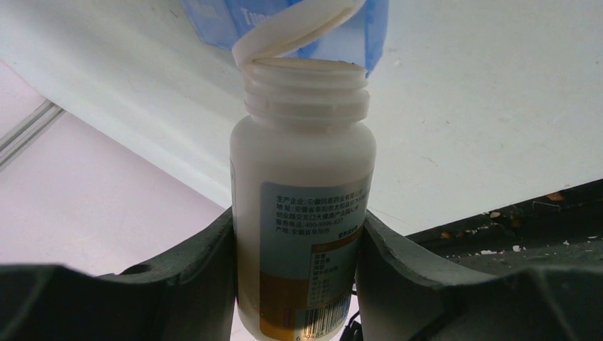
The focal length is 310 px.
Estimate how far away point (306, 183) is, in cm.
8.6
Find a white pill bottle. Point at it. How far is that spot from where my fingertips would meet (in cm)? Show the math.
Where the fingertips would meet: at (300, 210), depth ≈ 14.9 cm
White pill bottle: at (302, 142), depth ≈ 8.5 cm
Forward = object depth − fingertip depth = 8.5 − 14.9 = -6.4 cm
Right of the fingertips ≈ 0.1 cm
Down from the fingertips ≈ -2.7 cm
Total distance = √(forward² + right² + down²) = √((-6.4)² + 0.1² + (-2.7)²) = 6.9 cm
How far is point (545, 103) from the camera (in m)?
0.109
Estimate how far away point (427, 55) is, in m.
0.117
